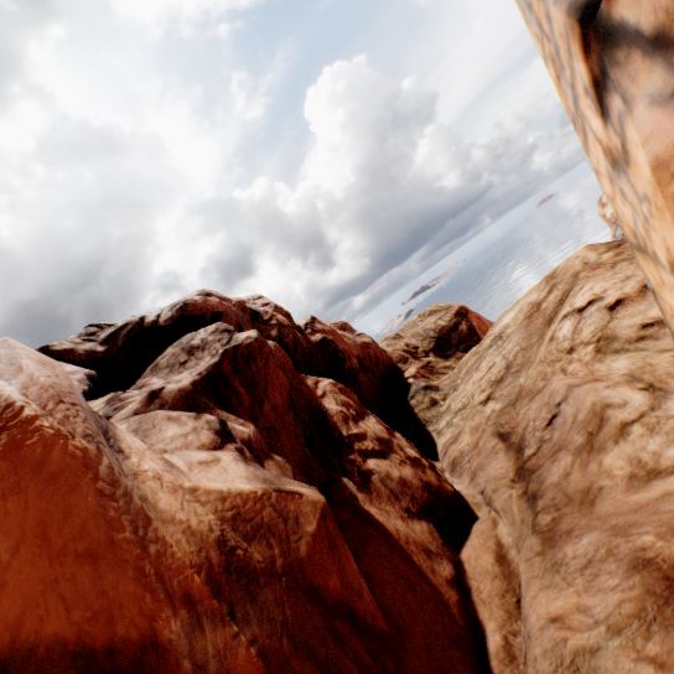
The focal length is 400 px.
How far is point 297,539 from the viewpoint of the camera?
2.55m

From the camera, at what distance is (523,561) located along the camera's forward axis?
751 cm

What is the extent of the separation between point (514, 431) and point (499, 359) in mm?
4187

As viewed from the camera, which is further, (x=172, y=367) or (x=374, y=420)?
(x=374, y=420)

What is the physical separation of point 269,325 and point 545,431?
1245 cm

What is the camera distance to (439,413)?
18397 mm

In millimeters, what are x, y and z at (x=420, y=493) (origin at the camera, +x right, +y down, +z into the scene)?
(2124, 4041, 10454)

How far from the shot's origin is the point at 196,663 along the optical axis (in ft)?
5.05

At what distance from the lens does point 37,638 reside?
1325 millimetres

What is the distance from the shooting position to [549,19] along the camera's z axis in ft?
19.0

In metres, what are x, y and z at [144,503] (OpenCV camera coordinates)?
(-1.09, 0.94, 2.20)

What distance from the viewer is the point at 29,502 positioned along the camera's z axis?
1.54m

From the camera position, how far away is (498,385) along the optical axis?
14166mm

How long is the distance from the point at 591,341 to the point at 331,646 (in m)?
11.2

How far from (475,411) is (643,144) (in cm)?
1172

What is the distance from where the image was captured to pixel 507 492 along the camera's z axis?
9.99 metres

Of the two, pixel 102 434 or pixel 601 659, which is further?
pixel 601 659

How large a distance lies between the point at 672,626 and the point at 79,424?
6.11 m

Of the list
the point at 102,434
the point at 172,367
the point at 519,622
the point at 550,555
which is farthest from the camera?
the point at 172,367

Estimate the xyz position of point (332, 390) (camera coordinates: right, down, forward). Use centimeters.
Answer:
(-21, 201, 1494)

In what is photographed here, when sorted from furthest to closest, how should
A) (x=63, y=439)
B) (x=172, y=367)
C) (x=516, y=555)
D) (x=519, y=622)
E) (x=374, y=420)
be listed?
1. (x=374, y=420)
2. (x=172, y=367)
3. (x=516, y=555)
4. (x=519, y=622)
5. (x=63, y=439)

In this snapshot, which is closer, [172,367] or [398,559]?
[398,559]

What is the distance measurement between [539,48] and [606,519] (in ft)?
26.7
